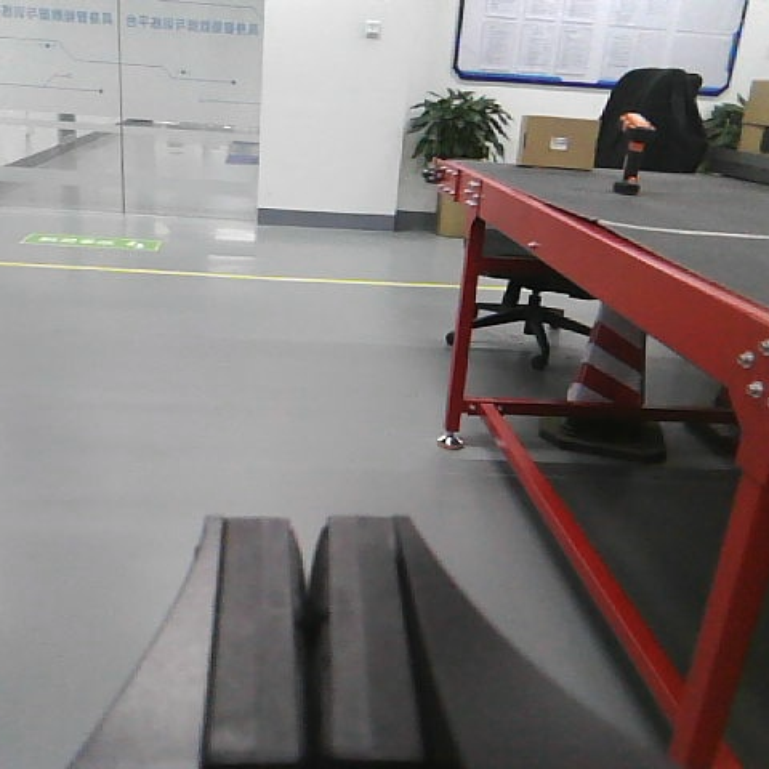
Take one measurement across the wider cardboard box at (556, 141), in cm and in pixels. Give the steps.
Physical span ≈ 21.4 cm
Endpoints: (521, 139), (594, 145)
Span in pixels = √((594 − 521)² + (145 − 139)²) = 73 px
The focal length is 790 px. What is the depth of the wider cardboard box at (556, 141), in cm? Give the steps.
Distance from the camera = focal length × physical span / span in pixels = 790 × 21.4 / 73 = 231.6 cm
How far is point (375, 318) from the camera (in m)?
3.444
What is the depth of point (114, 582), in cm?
157.9
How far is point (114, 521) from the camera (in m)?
1.787
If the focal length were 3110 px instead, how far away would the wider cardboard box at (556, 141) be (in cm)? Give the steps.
Distance from the camera = focal length × physical span / span in pixels = 3110 × 21.4 / 73 = 911.7 cm
